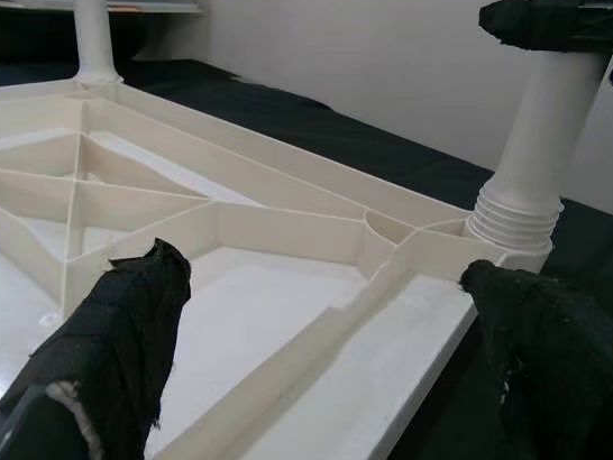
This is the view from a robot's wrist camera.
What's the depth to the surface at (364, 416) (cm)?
Approximately 16.6 centimeters
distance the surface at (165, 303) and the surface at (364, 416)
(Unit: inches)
Approximately 4.2 inches
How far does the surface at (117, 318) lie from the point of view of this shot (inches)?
Approximately 2.7 inches
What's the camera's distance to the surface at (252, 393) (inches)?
Approximately 6.3 inches
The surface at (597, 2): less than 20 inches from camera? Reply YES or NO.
YES
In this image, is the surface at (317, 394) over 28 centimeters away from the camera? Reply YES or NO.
NO
